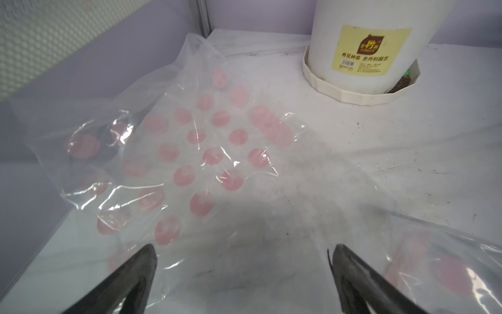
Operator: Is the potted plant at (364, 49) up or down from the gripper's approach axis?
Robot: up
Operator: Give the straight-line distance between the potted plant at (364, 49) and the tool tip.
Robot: 23.1 centimeters
